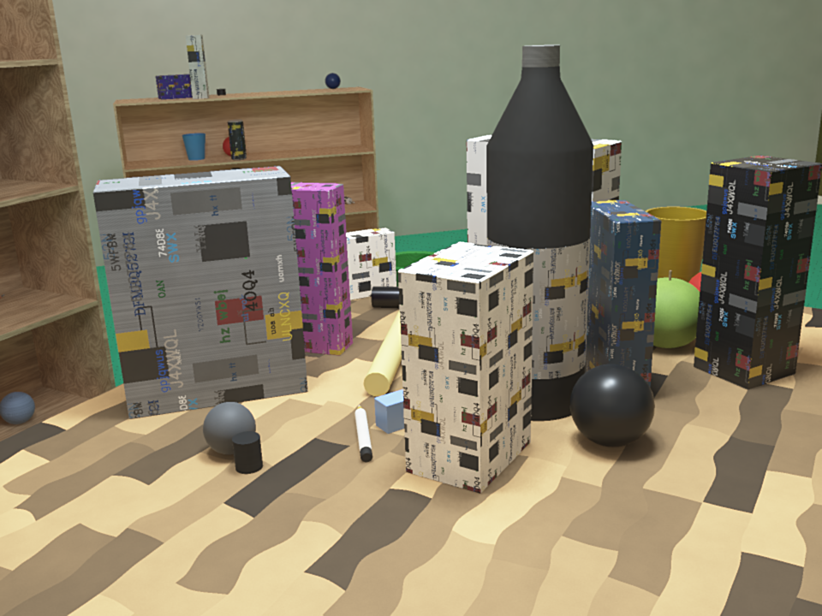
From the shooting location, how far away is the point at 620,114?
14.947 ft

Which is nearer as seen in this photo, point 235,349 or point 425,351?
point 425,351

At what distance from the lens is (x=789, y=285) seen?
744 mm

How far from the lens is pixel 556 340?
27.11 inches

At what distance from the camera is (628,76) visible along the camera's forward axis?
4502mm

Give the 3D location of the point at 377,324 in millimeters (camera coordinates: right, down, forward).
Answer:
(-40, 20, 960)

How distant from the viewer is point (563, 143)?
0.640 meters

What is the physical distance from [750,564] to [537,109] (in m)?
0.362

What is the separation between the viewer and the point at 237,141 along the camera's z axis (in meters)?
2.792

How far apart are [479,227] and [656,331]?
23.3 centimetres

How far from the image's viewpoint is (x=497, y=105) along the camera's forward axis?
434.2 centimetres

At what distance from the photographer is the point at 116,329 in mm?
714

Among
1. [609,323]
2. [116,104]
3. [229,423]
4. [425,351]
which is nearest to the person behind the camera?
[425,351]

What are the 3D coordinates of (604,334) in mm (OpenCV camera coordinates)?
(173, 24, 734)

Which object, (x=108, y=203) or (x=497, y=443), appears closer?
(x=497, y=443)

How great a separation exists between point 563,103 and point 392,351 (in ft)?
0.980

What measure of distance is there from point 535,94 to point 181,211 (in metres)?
0.312
